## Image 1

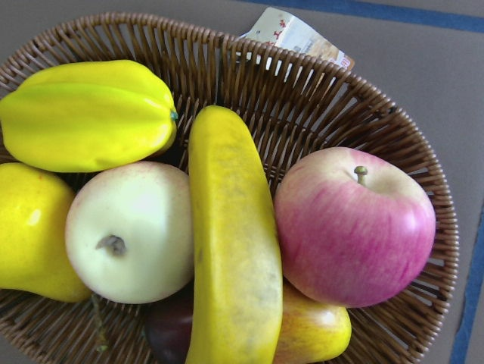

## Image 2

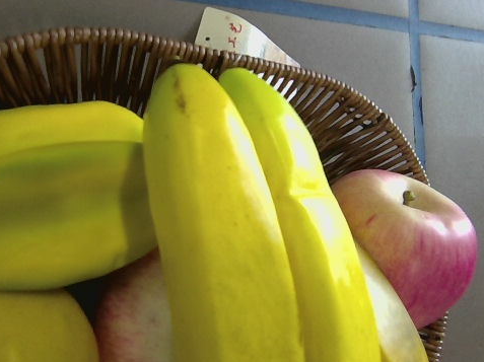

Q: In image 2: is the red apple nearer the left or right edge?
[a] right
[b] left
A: a
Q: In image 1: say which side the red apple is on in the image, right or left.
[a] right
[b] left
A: a
